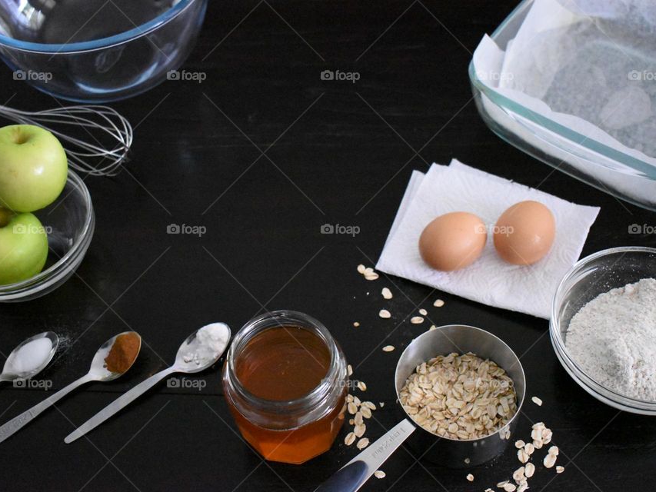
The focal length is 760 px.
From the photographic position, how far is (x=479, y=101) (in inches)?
41.3

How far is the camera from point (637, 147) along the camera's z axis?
1.06m

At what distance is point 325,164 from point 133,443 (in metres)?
0.46

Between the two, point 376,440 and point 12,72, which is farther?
point 12,72

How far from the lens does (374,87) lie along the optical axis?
1.17 meters

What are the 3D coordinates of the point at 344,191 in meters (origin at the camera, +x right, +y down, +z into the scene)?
(0.02, -0.08, 1.06)

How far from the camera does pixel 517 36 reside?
1.09m

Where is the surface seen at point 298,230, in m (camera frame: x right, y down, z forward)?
(-0.04, -0.02, 1.03)

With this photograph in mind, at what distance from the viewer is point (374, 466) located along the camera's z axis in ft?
2.57

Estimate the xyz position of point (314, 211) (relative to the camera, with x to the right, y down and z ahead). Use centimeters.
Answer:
(-2, -5, 104)

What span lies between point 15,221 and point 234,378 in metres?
0.40

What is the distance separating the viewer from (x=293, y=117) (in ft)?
3.73

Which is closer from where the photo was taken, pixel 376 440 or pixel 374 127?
pixel 376 440

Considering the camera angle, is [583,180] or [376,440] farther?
[583,180]

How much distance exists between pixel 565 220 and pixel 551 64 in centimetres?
27

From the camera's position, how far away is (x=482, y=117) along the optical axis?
42.7 inches

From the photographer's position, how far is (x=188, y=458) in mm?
860

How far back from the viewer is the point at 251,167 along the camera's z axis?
3.58ft

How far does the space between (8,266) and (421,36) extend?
71cm

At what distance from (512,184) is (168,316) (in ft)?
1.62

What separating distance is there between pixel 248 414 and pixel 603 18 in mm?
817
